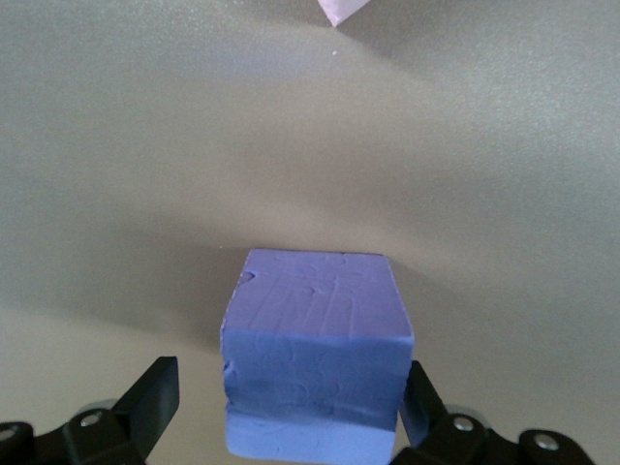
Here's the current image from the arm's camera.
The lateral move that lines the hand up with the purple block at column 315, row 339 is 1 centimetre to the right.
